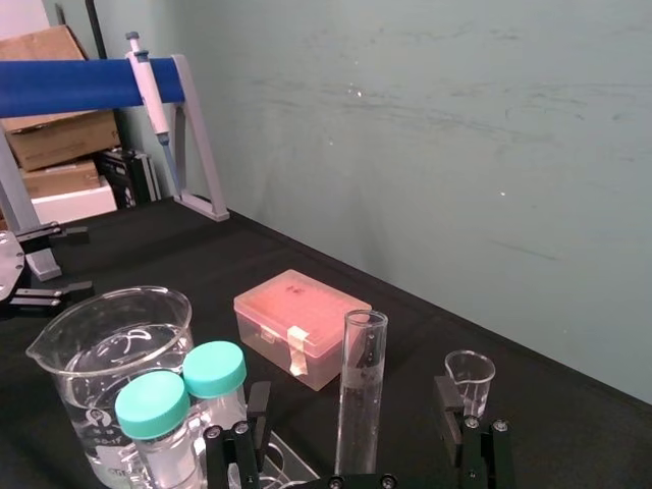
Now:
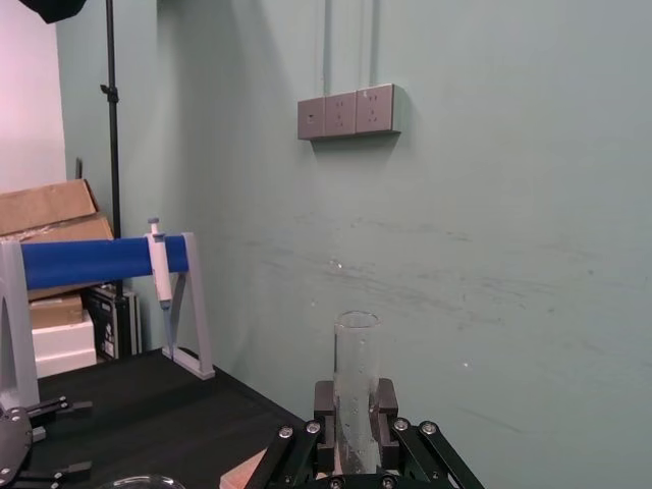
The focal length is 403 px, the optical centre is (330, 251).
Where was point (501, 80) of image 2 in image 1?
out of view
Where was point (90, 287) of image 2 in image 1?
[99, 148]
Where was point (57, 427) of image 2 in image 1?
[70, 264]
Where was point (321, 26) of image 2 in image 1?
out of view
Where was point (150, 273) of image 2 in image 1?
[140, 103]
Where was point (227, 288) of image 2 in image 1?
[239, 138]
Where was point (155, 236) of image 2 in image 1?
[137, 55]
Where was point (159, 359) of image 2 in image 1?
[171, 205]
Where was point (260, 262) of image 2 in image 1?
[270, 102]
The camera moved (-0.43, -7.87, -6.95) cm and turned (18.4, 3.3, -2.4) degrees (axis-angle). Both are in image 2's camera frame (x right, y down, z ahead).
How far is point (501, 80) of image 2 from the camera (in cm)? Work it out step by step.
Match in image 1: out of view, so can't triangulate
Estimated depth ≈ 65.9 cm
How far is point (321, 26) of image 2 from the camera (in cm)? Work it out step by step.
Match in image 1: out of view, so can't triangulate
Estimated depth ≈ 91.3 cm
